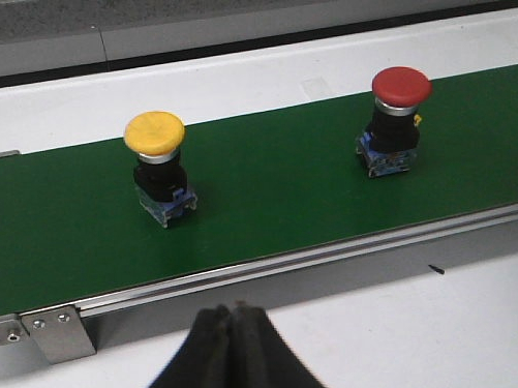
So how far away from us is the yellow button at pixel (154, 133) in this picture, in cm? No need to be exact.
31
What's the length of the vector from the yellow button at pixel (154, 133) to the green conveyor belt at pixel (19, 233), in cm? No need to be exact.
13
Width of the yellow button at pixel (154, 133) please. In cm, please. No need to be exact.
4
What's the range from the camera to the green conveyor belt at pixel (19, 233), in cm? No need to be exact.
36
